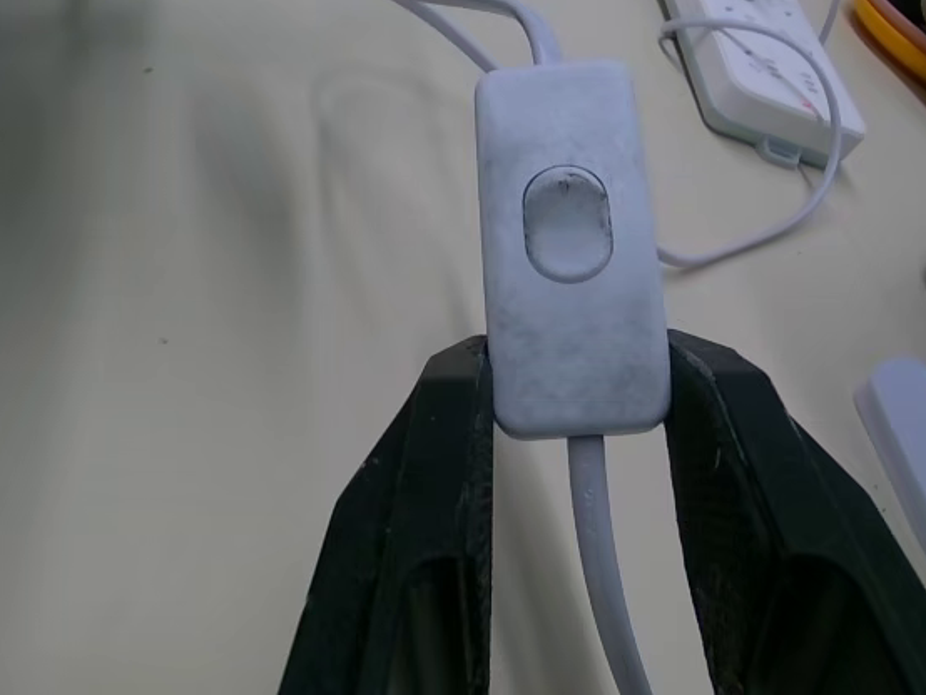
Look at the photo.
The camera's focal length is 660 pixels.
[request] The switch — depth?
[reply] 0.089 meters
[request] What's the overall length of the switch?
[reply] 0.016 meters
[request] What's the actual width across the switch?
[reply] 0.012 meters
